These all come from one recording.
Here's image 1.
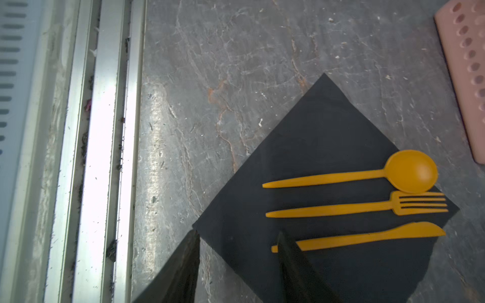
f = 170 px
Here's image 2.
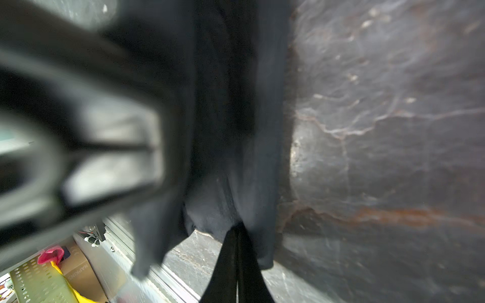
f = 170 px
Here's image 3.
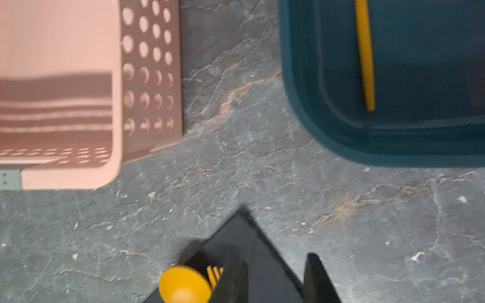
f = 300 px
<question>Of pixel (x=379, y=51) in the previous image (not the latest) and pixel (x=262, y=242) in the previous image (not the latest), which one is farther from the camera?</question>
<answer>As for pixel (x=262, y=242) in the previous image (not the latest) and pixel (x=379, y=51) in the previous image (not the latest), the farther away is pixel (x=262, y=242) in the previous image (not the latest).</answer>
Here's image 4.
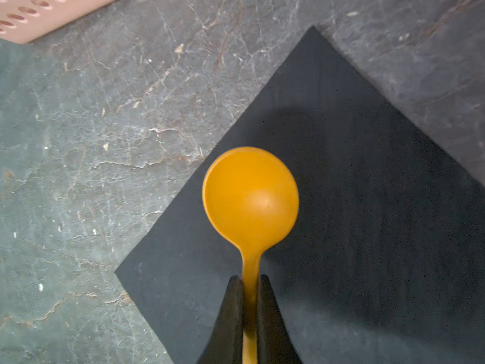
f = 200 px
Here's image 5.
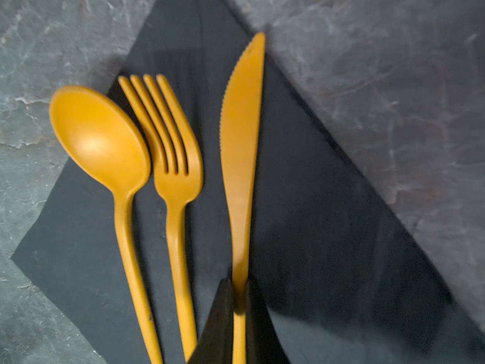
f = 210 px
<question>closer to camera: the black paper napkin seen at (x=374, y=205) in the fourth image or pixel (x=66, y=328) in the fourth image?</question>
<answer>Comparing how far the black paper napkin seen at (x=374, y=205) in the fourth image and pixel (x=66, y=328) in the fourth image are from the camera, the nearer is the black paper napkin seen at (x=374, y=205) in the fourth image.</answer>
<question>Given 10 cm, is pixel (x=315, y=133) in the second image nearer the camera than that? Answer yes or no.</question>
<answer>Yes</answer>
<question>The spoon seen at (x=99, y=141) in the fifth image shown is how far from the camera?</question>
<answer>The depth of the spoon seen at (x=99, y=141) in the fifth image shown is 8.3 cm.</answer>
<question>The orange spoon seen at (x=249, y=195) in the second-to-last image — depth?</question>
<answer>Relative to the camera, the orange spoon seen at (x=249, y=195) in the second-to-last image sits at a depth of 8.3 cm.</answer>
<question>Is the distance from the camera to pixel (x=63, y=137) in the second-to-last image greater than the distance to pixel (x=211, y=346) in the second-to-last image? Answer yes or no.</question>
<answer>Yes</answer>
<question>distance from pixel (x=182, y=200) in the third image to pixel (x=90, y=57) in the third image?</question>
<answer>Measured in 3D, the distance from pixel (x=182, y=200) in the third image to pixel (x=90, y=57) in the third image is 13.7 cm.</answer>
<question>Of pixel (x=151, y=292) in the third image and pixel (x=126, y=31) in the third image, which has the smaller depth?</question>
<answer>Between pixel (x=151, y=292) in the third image and pixel (x=126, y=31) in the third image, the lens is nearest to pixel (x=126, y=31) in the third image.</answer>
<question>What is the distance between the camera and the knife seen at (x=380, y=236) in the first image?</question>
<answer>The camera is separated from the knife seen at (x=380, y=236) in the first image by 16.8 cm.</answer>
